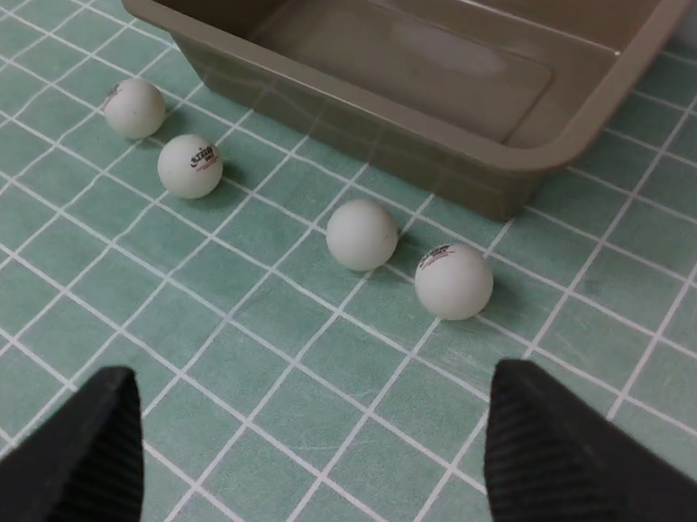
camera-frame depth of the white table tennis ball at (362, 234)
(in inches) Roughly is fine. 15 inches.
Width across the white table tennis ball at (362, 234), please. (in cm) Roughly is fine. 3 centimetres.
